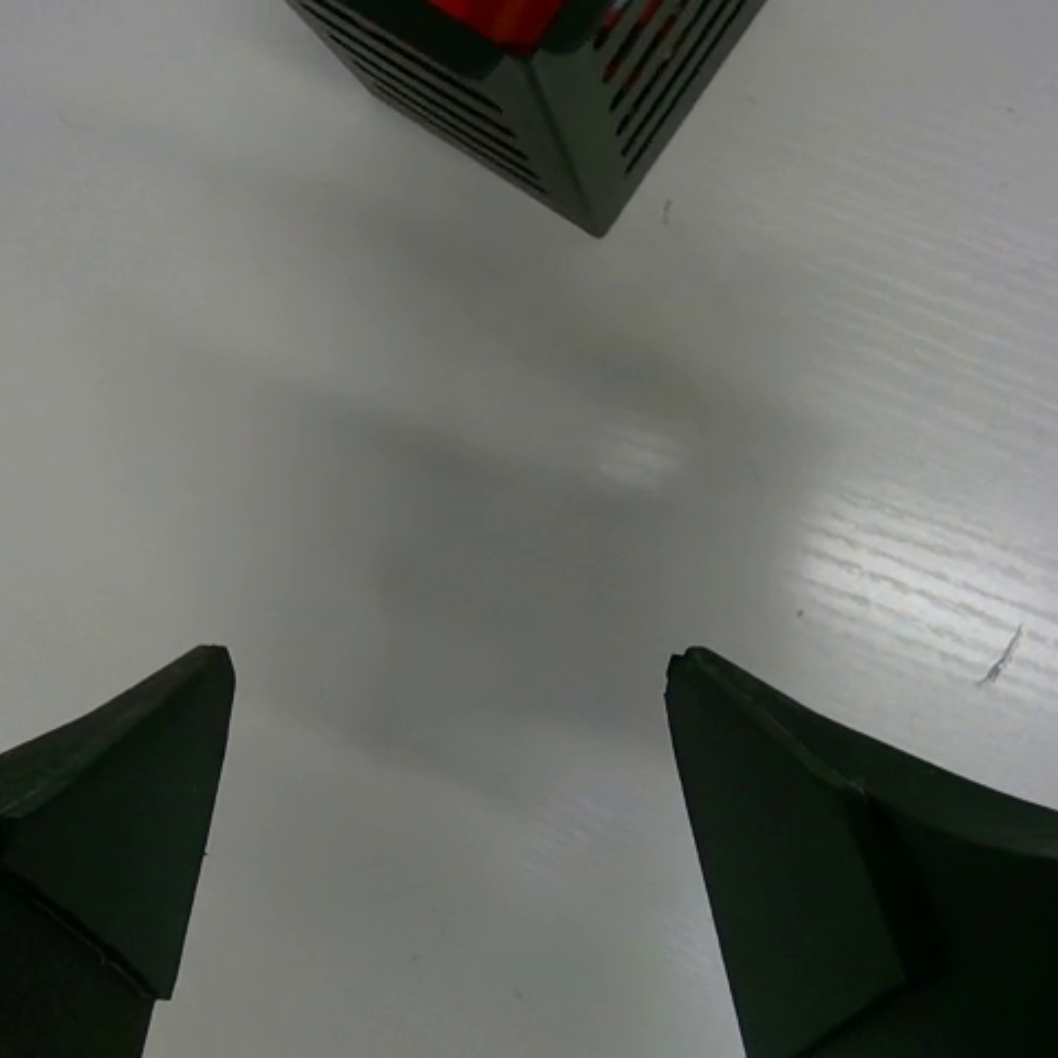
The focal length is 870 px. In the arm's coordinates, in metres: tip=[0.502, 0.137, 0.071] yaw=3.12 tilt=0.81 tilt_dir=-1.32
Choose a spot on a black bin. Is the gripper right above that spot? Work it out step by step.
Black bin: pixel (571, 115)
Spot straight below the gripper: (535, 597)
Offset right in the picture ≈ 0.020 m
Offset up in the picture ≈ 0.091 m
Picture right, in the arm's axes = (cos(yaw), sin(yaw)) = (cos(3.12), sin(3.12)) = (-1.000, 0.022)
Picture up, in the arm's axes = (-sin(yaw), cos(yaw)) = (-0.022, -1.000)
Move = offset right × picture right + offset up × picture up = 0.020 × (-1.000, 0.022) + 0.091 × (-0.022, -1.000) = (-0.022, -0.091) m
Goal = tip + move = (0.502, 0.137) + (-0.022, -0.091) = (0.480, 0.046) m
Distance to move = √((-0.022)² + (-0.091)²) = 0.094 m
Lined up (within 0.02 m)? 0.094 ≥ 0.02, so no
